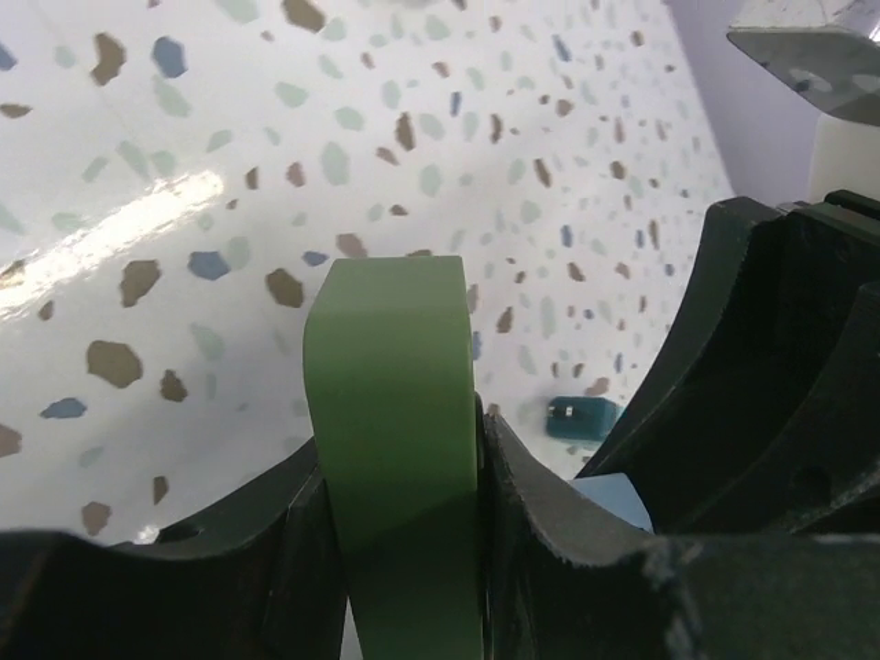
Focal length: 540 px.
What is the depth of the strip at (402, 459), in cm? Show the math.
Physical size ≈ 2.8 cm
Edge pixels: (320, 464), (478, 455)
Apparent size = √((478 - 320)² + (464 - 455)²) = 158 px
Distance from the camera = focal length × physical size / apparent size = 540 × 2.8 / 158 = 9.6 cm
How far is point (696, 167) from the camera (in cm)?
51.8
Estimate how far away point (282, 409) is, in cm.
22.5
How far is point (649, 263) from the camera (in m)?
0.442
